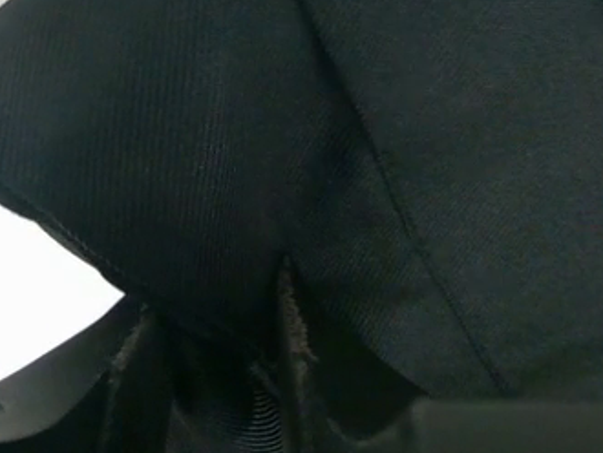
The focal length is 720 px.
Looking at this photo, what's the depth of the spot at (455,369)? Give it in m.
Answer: 0.173 meters
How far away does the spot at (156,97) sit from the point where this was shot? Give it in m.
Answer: 0.114 meters
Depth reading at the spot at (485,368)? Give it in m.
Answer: 0.176 meters
